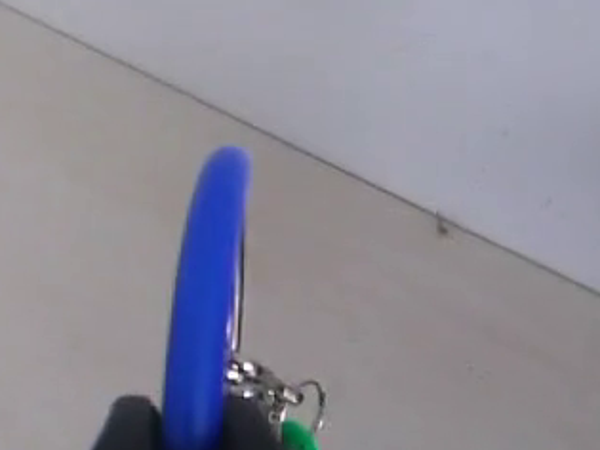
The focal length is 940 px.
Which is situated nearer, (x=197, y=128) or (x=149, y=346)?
(x=149, y=346)

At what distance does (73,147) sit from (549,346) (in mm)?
317

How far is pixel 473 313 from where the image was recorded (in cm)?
51.9

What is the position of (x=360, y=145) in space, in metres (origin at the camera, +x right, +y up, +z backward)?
(0.036, 0.047, -0.571)

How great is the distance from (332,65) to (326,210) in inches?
3.45

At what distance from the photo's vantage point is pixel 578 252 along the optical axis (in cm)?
52.2

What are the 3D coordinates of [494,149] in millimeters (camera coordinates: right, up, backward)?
(101, 40, -510)

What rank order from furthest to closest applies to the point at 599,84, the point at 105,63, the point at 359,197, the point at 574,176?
1. the point at 105,63
2. the point at 359,197
3. the point at 574,176
4. the point at 599,84

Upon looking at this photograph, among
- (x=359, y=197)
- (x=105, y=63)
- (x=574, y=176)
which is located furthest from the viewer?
(x=105, y=63)

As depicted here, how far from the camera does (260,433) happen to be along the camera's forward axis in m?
0.105

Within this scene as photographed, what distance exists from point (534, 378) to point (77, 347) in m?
0.237

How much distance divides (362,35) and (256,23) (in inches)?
3.03

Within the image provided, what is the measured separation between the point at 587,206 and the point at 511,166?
42 millimetres

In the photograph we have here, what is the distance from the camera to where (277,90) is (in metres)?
0.586

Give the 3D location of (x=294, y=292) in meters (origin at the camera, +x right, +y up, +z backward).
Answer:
(-0.003, -0.038, -0.528)

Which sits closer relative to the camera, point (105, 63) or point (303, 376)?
point (303, 376)

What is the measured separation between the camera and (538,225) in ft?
1.726

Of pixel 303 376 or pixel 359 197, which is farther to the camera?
pixel 359 197

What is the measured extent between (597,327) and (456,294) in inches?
2.81

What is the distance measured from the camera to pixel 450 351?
50.2 cm

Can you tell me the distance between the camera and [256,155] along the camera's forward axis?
0.604 m

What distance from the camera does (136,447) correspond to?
9.8cm

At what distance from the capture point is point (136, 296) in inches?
20.62
